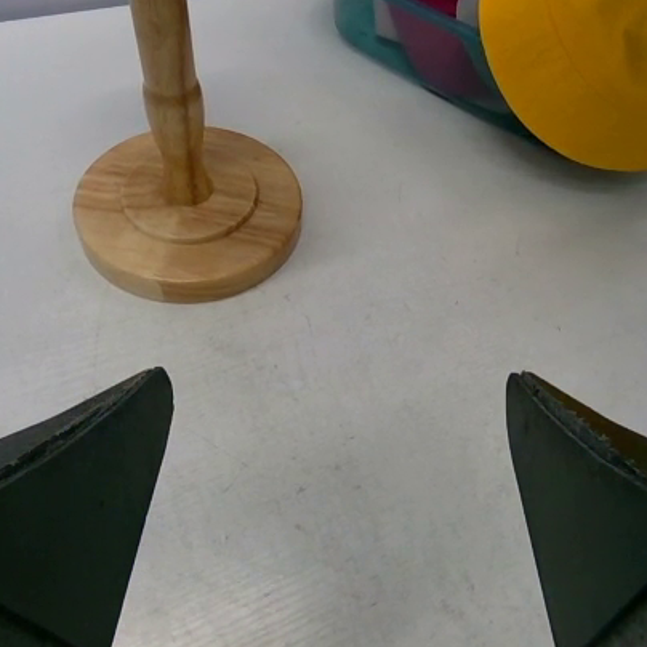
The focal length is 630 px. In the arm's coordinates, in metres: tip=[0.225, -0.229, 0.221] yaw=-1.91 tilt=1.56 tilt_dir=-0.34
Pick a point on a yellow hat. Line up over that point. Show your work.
Yellow hat: pixel (615, 45)
Spot straight below the gripper: (297, 601)
Gap right in the image ~ 0.181 m
Gap up in the image ~ 0.322 m
Image right, in the arm's axes = (cos(yaw), sin(yaw)) = (cos(-1.91), sin(-1.91)) = (-0.333, -0.943)
Image up, in the arm's axes = (-sin(yaw), cos(yaw)) = (0.943, -0.333)
Move = gap right * image right + gap up * image up = 0.181 * (-0.333, -0.943) + 0.322 * (0.943, -0.333) = (0.243, -0.278) m
Target = tip + move = (0.225, -0.229) + (0.243, -0.278) = (0.468, -0.507) m
Distance to move = sqrt(0.243**2 + (-0.278)**2) = 0.369 m
Lined up to begin with (within 0.02 m)? 0.369 >= 0.02, so no
